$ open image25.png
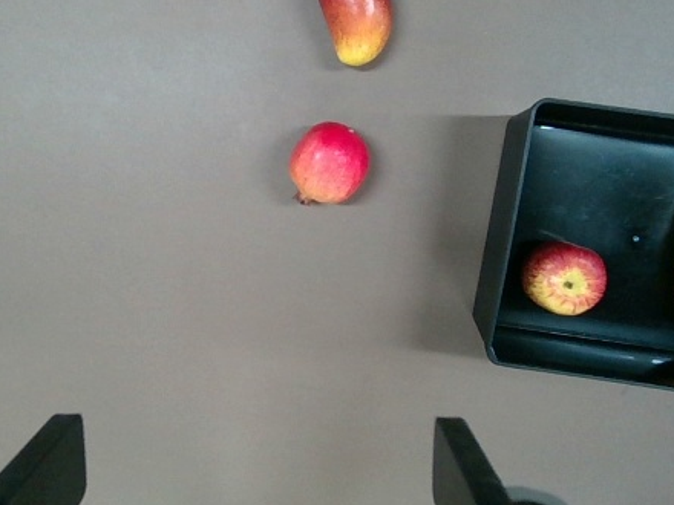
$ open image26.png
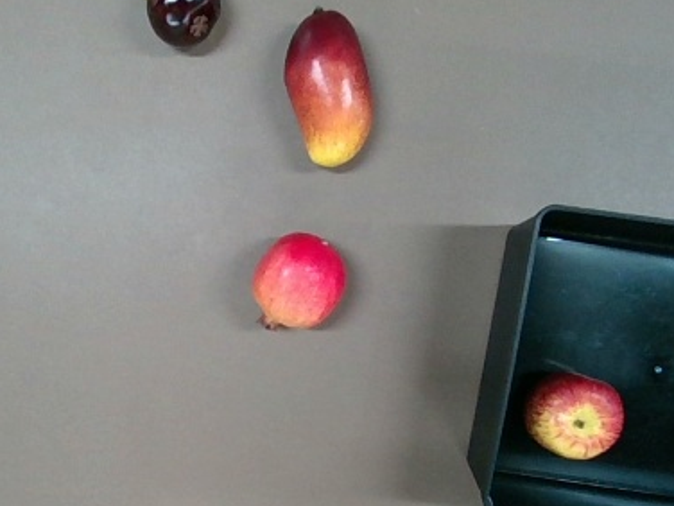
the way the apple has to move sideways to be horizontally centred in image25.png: left.
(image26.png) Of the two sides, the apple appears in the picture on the right.
